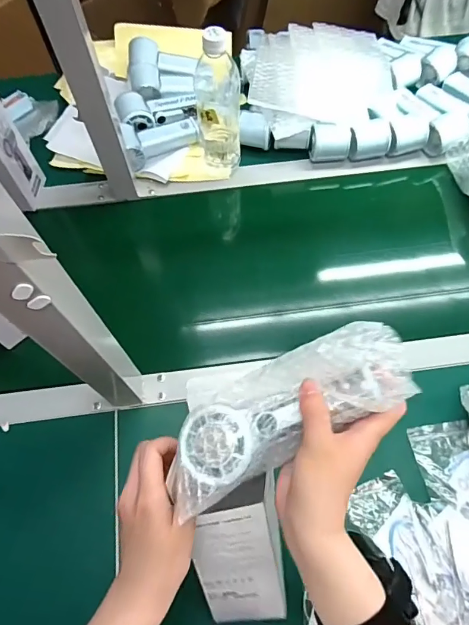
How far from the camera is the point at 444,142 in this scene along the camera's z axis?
0.68m

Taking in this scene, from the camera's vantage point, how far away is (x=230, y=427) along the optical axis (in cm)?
31.2

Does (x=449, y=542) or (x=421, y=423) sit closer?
(x=449, y=542)

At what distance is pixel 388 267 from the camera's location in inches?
49.06

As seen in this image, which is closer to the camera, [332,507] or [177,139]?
[332,507]

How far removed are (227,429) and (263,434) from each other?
0.089 feet

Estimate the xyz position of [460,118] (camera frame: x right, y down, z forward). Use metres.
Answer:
(0.369, -0.315, 0.684)

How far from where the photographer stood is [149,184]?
27.29 inches

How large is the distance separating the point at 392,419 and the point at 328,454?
56 millimetres

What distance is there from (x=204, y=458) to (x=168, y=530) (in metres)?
0.06

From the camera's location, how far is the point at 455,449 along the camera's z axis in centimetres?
51.8

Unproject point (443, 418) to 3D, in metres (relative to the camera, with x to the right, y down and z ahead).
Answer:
(0.266, 0.135, 0.535)

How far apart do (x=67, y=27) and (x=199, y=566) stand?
55.1 cm

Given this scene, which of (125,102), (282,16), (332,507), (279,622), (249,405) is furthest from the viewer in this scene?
(282,16)

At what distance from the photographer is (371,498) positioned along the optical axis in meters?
0.49

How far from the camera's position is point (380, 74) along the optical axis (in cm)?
72.8

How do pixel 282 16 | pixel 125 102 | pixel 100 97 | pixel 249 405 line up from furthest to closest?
pixel 282 16 > pixel 125 102 > pixel 100 97 > pixel 249 405

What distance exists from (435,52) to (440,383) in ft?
2.00

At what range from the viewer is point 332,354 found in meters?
0.29

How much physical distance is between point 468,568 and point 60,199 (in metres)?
0.74

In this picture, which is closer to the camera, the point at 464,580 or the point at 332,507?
the point at 332,507

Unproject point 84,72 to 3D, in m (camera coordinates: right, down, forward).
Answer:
(-0.174, -0.278, 0.486)

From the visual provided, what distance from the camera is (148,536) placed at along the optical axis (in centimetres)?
31.0
